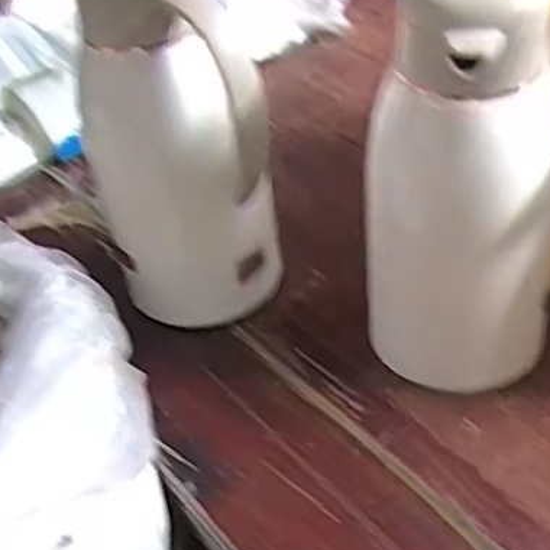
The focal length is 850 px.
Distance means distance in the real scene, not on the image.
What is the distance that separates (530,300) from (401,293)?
0.298ft

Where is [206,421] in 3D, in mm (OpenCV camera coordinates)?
(-50, 106, 609)

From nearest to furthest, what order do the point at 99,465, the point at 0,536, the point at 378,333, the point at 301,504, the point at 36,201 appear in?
the point at 0,536, the point at 99,465, the point at 301,504, the point at 378,333, the point at 36,201

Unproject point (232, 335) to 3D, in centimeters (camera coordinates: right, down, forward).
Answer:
(-3.4, 4.9, 68.6)

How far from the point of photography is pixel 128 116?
24.58 inches

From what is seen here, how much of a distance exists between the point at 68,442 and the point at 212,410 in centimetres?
14.6

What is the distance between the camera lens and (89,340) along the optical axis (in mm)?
546

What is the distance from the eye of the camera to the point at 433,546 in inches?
20.57

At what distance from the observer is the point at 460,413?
0.609 metres

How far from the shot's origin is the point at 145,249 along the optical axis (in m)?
0.665

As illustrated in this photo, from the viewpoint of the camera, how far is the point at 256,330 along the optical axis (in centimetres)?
69.3

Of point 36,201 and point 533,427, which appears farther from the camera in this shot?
point 36,201

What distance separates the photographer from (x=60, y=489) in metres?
0.486

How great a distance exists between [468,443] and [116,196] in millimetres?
317

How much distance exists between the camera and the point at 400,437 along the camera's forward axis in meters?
0.592

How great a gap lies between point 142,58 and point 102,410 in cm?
24.8

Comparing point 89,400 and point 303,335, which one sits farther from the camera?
point 303,335

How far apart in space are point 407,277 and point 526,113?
0.137 meters

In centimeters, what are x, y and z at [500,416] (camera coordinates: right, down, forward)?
(16.4, 10.2, 60.3)

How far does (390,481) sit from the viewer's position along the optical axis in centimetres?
56.0

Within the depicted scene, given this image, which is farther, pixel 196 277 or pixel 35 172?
pixel 35 172

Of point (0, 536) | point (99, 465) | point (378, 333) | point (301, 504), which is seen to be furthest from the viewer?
point (378, 333)

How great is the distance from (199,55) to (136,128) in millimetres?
87
